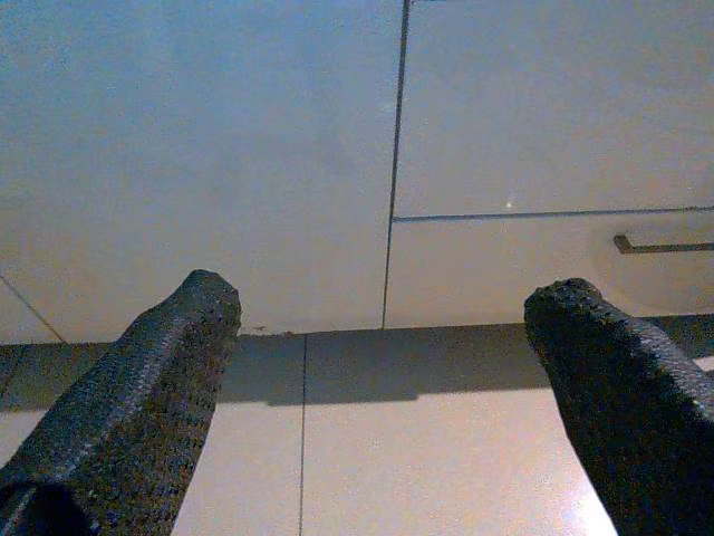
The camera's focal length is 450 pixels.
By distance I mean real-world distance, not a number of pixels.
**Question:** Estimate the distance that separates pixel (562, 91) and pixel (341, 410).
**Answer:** 0.596 m

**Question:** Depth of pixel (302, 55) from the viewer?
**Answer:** 0.422 m

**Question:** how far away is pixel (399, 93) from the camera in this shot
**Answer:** 0.458 m

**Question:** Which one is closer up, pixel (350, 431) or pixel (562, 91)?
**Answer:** pixel (562, 91)

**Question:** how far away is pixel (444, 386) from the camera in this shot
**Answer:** 0.803 m

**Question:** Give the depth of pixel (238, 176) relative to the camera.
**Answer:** 0.525 m

